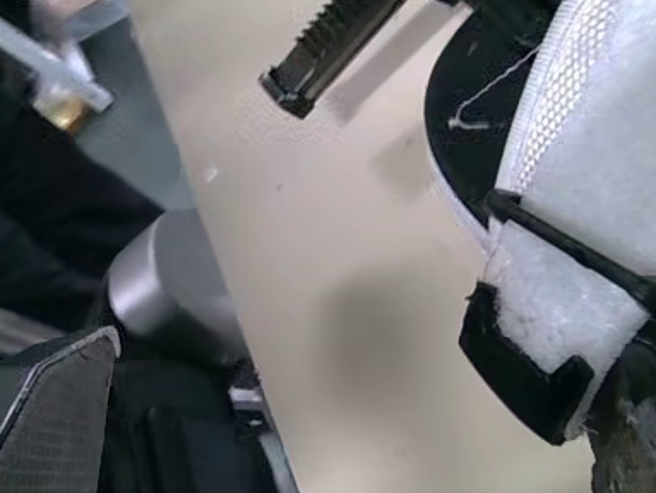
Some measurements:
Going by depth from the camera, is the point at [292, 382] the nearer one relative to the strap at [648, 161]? Nope
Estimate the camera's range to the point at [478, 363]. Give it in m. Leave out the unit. 0.091
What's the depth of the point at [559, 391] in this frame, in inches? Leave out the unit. 3.2
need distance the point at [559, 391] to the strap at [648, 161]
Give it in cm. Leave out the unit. 2.9
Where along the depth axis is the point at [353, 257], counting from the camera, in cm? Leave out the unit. 17.8
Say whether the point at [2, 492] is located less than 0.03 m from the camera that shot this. Nope
